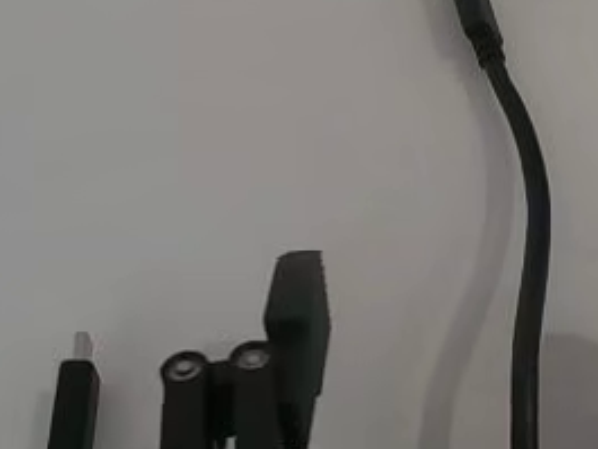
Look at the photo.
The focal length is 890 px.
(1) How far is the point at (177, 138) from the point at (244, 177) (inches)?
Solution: 1.0 in
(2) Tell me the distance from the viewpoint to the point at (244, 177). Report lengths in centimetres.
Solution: 24.4 cm
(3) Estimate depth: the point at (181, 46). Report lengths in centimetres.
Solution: 27.4 cm
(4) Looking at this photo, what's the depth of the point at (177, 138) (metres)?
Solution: 0.257 m
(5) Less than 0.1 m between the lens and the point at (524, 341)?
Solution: no
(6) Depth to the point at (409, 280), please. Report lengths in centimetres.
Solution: 21.4 cm
